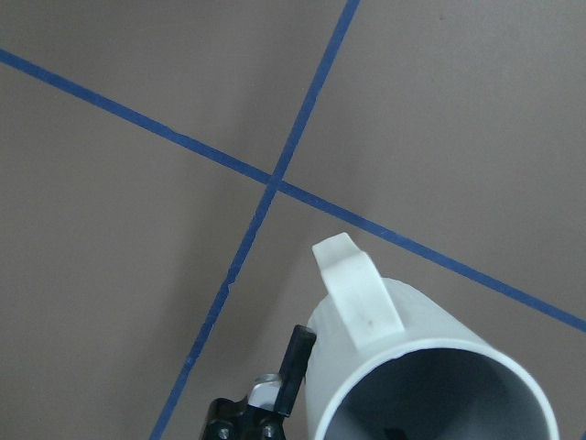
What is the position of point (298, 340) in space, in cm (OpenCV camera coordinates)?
(0.2, 5.4, 19.6)

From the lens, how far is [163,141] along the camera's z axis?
1.209 ft

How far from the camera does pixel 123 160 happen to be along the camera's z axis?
0.37 m

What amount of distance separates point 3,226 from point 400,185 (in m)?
0.35

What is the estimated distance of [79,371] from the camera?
1.299ft

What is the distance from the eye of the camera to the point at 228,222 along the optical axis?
380mm

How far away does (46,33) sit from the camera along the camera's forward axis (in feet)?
1.16

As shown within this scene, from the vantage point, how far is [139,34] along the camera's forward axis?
355 millimetres

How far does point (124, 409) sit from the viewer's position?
0.40 meters

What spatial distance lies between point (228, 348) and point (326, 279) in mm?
261

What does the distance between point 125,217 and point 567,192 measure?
0.40 metres

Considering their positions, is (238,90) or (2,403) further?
(2,403)

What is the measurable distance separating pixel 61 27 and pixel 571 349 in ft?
1.79

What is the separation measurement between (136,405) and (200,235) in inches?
6.92

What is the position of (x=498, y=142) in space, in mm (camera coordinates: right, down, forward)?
(182, -71, 378)

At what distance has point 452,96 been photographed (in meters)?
0.37

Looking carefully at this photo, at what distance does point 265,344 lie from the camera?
0.40m

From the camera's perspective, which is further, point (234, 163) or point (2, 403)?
point (2, 403)

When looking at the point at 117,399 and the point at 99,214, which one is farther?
the point at 117,399

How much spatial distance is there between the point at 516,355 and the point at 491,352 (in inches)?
11.55

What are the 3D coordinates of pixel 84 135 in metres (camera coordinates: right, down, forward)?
(-0.179, -0.075, 0.365)
